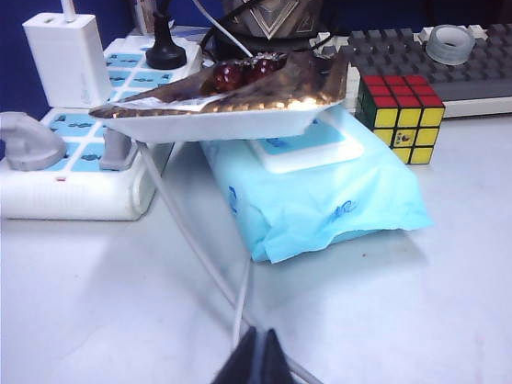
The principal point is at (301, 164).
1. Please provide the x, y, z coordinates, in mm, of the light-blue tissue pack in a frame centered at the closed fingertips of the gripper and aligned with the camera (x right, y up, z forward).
(2, 9, 149)
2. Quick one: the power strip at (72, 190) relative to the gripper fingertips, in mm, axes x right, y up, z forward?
(-138, 21, 175)
